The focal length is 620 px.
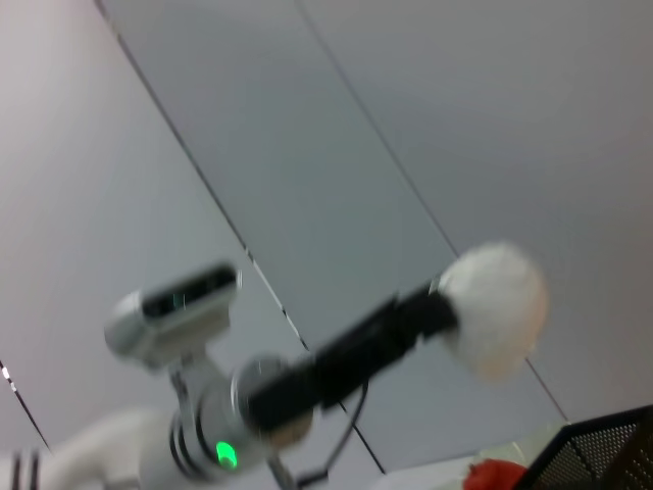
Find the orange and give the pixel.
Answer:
(500, 476)

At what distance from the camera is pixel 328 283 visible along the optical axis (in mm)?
948

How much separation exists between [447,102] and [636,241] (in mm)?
235

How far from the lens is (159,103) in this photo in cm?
110.5

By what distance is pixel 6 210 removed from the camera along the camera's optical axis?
3.109ft

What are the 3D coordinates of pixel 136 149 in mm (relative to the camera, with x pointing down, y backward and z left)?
(-167, -1067, 338)

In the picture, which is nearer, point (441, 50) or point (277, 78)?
point (441, 50)

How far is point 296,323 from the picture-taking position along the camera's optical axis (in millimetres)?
1056

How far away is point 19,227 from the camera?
0.946 m

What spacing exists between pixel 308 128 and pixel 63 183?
0.430 metres

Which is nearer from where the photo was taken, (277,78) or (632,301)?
(632,301)

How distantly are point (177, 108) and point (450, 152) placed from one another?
1.868ft

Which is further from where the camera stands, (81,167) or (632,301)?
(81,167)

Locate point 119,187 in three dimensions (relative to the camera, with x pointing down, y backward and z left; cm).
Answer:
(-9.9, -103.1, 35.4)

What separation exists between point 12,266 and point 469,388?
0.679 metres

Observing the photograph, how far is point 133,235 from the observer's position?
1.010 m

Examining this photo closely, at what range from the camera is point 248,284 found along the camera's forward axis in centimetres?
105.8

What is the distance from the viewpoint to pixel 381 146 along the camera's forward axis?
29.96 inches
